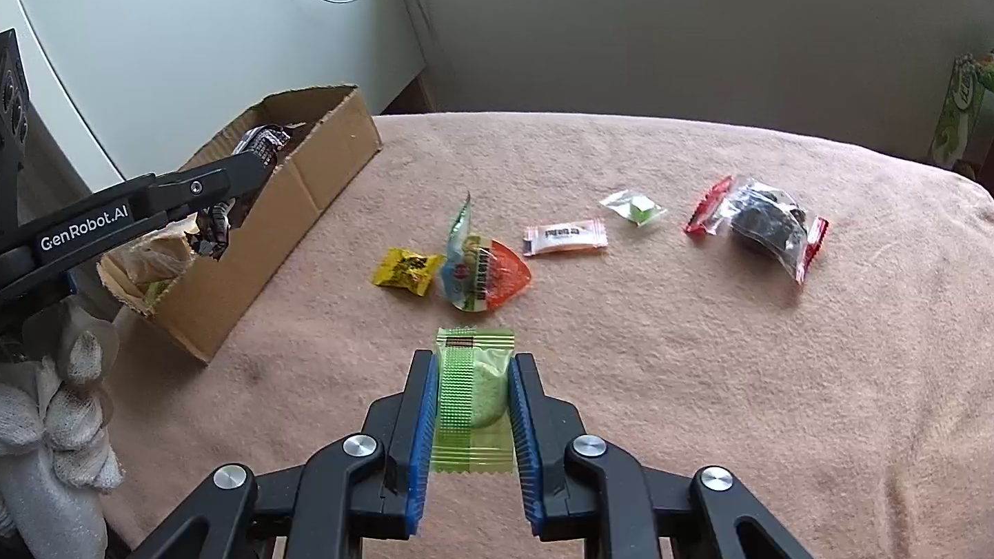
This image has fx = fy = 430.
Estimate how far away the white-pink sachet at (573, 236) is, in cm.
26.2
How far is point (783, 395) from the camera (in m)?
0.150
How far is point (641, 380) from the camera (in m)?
0.179
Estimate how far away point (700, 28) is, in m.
0.550
